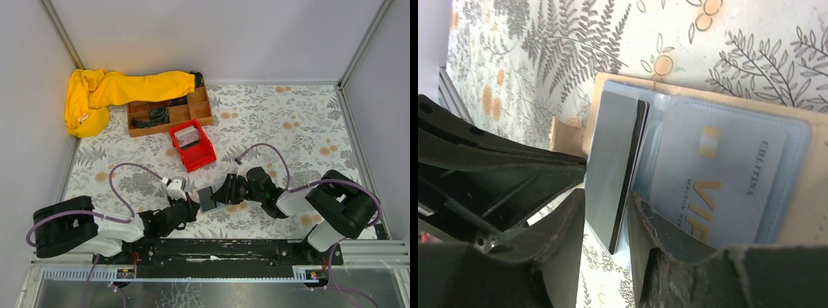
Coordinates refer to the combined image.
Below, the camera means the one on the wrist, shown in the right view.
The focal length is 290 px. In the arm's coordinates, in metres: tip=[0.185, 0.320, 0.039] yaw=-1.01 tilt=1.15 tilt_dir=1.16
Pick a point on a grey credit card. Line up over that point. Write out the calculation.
Grey credit card: at (611, 150)
Going straight down, the gripper lands at: (649, 191)
Error right in the picture ≈ -0.015 m
Error up in the picture ≈ 0.023 m
Picture right, in the arm's axes = (cos(yaw), sin(yaw)) = (cos(-1.01), sin(-1.01)) = (0.532, -0.847)
Picture up, in the arm's axes = (-sin(yaw), cos(yaw)) = (0.847, 0.532)
Move = error right · picture right + error up · picture up = -0.015 · (0.532, -0.847) + 0.023 · (0.847, 0.532) = (0.012, 0.025) m
Goal = tip + move = (0.185, 0.320) + (0.012, 0.025) = (0.197, 0.345) m
Distance to move = √(0.012² + 0.025²) = 0.028 m
Lined up before moving (within 0.02 m)? 0.028 ≥ 0.02, so no
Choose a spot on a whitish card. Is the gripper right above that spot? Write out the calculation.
Whitish card: at (715, 178)
Going straight down, the gripper lands at: (649, 191)
Error right in the picture ≈ 0.051 m
Error up in the picture ≈ 0.010 m
Picture right, in the arm's axes = (cos(yaw), sin(yaw)) = (cos(-1.01), sin(-1.01)) = (0.532, -0.847)
Picture up, in the arm's axes = (-sin(yaw), cos(yaw)) = (0.847, 0.532)
Move = error right · picture right + error up · picture up = 0.051 · (0.532, -0.847) + 0.010 · (0.847, 0.532) = (0.036, -0.038) m
Goal = tip + move = (0.185, 0.320) + (0.036, -0.038) = (0.221, 0.282) m
Distance to move = √(0.036² + (-0.038)²) = 0.052 m
Lined up (within 0.02 m)? 0.052 ≥ 0.02, so no
